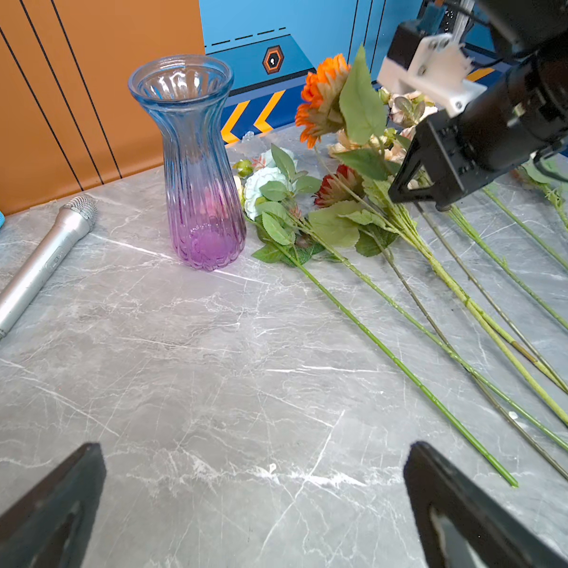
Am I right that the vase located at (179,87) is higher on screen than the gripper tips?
yes
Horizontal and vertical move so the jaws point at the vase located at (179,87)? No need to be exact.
left by 8 centimeters, up by 10 centimeters
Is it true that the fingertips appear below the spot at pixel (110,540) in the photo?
no
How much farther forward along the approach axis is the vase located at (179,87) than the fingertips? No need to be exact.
32 centimeters
